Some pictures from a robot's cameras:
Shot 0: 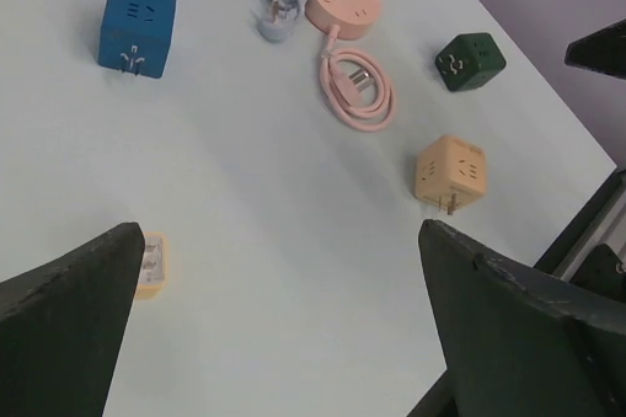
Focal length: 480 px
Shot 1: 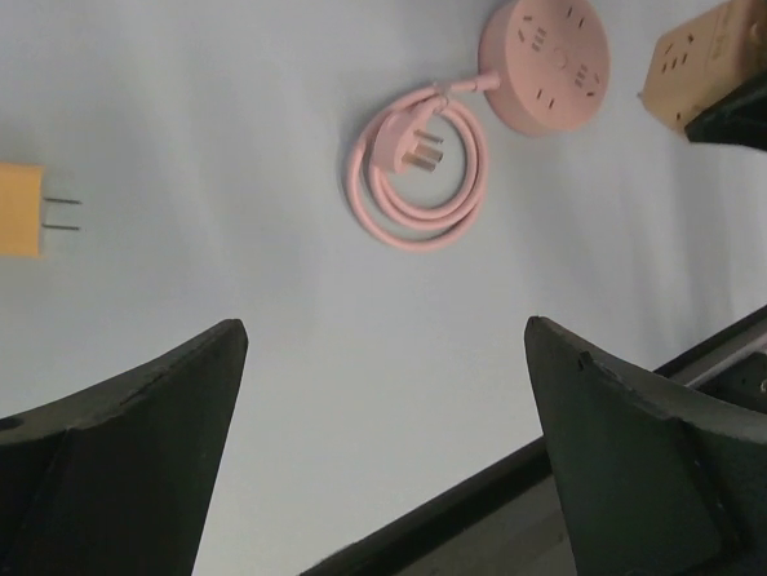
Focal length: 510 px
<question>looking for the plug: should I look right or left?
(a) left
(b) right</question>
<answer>(b)</answer>
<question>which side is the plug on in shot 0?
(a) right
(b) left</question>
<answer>(b)</answer>
